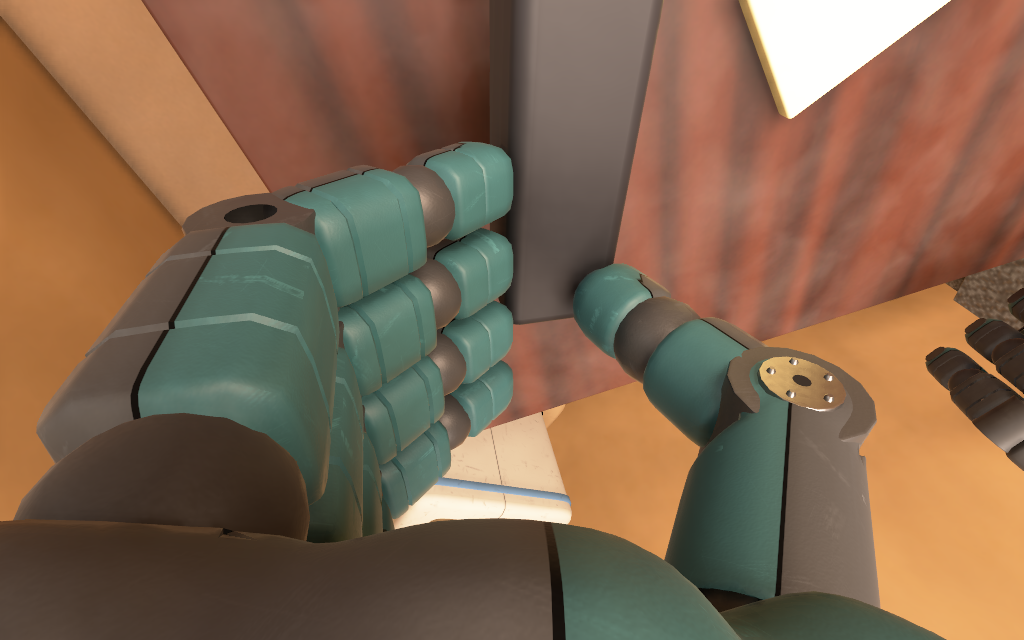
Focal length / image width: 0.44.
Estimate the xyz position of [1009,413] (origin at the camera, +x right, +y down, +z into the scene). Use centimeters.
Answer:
(27.6, 5.2, 26.2)

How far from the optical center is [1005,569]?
0.810 metres

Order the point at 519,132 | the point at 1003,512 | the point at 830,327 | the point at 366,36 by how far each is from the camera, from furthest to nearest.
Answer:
the point at 830,327
the point at 1003,512
the point at 366,36
the point at 519,132

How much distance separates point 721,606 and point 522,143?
0.119m

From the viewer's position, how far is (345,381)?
0.328ft

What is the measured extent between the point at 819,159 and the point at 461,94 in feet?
0.657

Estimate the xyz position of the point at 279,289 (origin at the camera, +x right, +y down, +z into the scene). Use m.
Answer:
(-0.035, -0.005, 0.071)

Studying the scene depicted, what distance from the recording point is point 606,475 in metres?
1.101

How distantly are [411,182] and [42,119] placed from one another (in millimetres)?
970

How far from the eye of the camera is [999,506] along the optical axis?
0.875m

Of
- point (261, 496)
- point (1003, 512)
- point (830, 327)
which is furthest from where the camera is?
point (830, 327)

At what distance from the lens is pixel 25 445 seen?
22.20 inches

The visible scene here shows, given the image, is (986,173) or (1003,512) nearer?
(986,173)

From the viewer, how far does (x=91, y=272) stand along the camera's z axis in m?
0.729

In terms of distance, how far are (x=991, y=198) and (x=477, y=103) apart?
0.342m

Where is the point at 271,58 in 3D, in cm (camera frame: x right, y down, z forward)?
(-9.3, -10.1, 18.1)

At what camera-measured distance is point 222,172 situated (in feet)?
3.027

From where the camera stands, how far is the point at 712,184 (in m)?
0.257

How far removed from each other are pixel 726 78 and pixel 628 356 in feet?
0.526

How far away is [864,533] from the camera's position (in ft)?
0.277

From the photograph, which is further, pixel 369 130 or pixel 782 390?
pixel 369 130

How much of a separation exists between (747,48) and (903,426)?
1.146 meters

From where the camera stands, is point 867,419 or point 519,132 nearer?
point 867,419
